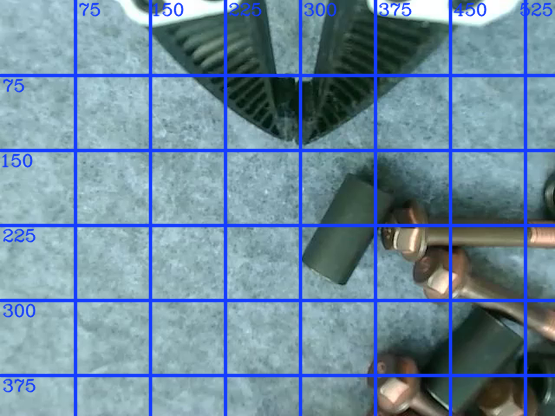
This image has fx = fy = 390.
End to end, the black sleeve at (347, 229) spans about 1.3in.
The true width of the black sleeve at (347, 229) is 0.7in.
